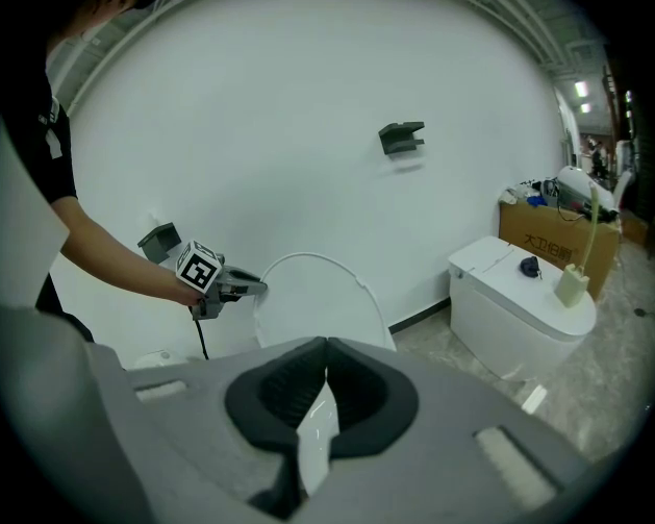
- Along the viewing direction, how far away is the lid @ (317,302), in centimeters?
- 39.5 centimeters
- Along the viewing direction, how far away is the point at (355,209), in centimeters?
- 64.1 centimeters
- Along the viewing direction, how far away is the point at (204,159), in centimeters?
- 47.0 centimeters
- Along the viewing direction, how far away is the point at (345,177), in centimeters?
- 58.6 centimeters
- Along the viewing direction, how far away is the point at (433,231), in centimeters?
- 73.4 centimeters
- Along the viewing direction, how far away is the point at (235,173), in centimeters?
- 51.7 centimeters
